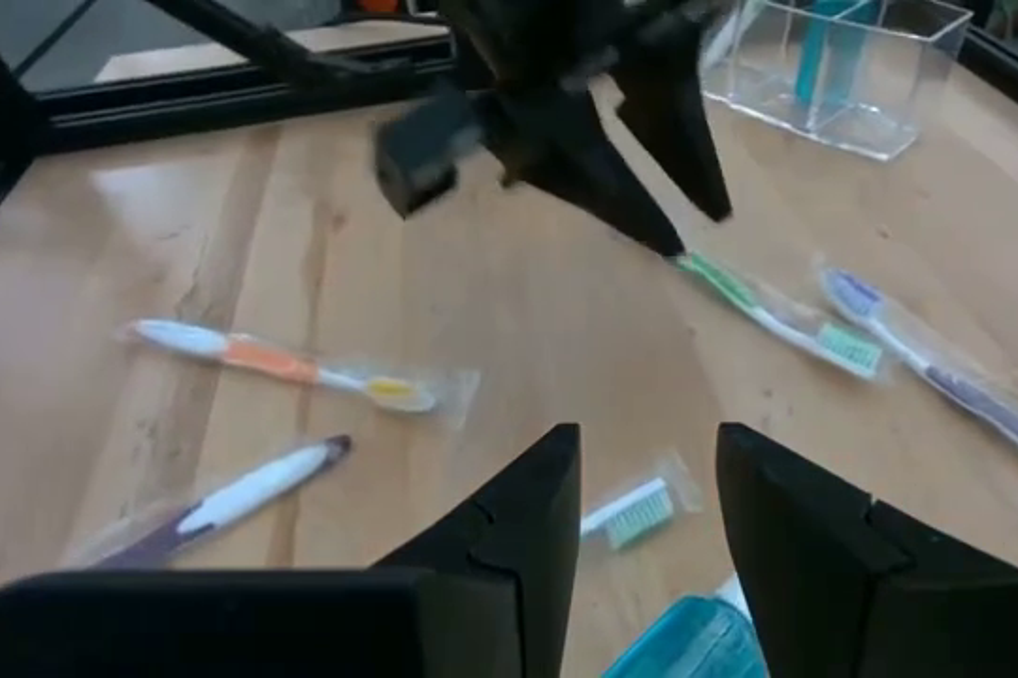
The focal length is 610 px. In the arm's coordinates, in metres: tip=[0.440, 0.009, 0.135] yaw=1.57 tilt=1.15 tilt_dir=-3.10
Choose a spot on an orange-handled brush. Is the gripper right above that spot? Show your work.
Orange-handled brush: pixel (295, 364)
Going straight down, the gripper lands at: (657, 665)
Gap right in the picture ≈ -0.167 m
Gap up in the picture ≈ 0.140 m
Picture right, in the arm's axes = (cos(yaw), sin(yaw)) = (cos(1.57), sin(1.57)) = (0.001, 1.000)
Picture up, in the arm's axes = (-sin(yaw), cos(yaw)) = (-1.000, 0.001)
Move = gap right · picture right + gap up · picture up = -0.167 · (0.001, 1.000) + 0.140 · (-1.000, 0.001) = (-0.140, -0.167) m
Goal = tip + move = (0.440, 0.009) + (-0.140, -0.167) = (0.300, -0.158) m
Distance to move = √((-0.140)² + (-0.167)²) = 0.218 m
Lined up (within 0.02 m)? 0.218 ≥ 0.02, so no
